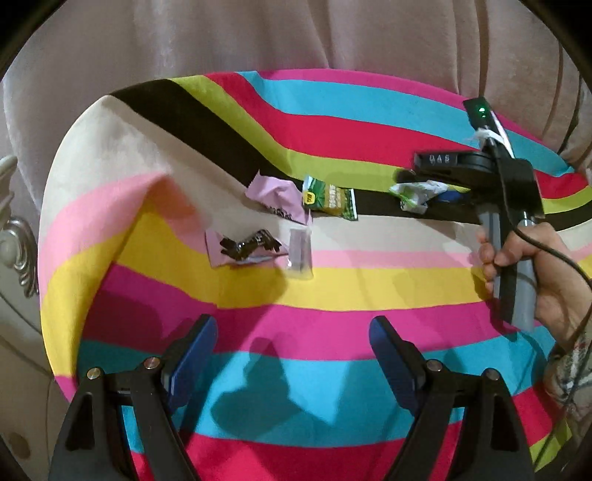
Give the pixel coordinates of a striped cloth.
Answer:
(333, 289)

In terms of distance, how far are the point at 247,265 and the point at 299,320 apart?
0.07 metres

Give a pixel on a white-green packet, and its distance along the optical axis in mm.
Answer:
(416,192), 255 mm

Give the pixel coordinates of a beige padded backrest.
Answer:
(296,37)

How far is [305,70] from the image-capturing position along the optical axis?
0.26 m

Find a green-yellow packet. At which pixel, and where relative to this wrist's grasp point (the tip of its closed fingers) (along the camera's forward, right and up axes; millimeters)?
[331, 198], offset (126, 45, 100)

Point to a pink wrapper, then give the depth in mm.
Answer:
(281, 196), 235 mm

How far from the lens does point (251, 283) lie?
19.3cm

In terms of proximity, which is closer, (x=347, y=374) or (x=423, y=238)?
(x=347, y=374)

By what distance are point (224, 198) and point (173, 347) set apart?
13.2 cm

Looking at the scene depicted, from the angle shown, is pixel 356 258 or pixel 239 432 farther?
pixel 356 258

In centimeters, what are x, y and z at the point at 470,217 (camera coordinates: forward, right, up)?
(25.6, 25.9, 5.5)

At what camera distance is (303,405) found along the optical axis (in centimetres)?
12.5

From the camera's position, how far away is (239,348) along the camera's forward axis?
15.1 centimetres

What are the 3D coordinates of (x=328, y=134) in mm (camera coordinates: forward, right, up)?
(287, 49, 169)

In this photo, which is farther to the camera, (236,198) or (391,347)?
(236,198)

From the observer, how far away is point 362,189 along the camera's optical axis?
0.28 meters

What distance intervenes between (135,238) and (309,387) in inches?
5.43

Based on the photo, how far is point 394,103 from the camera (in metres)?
0.27

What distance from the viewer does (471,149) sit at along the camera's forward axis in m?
0.27

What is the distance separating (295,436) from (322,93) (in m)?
0.39

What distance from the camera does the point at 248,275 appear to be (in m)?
0.20

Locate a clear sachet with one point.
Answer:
(300, 252)
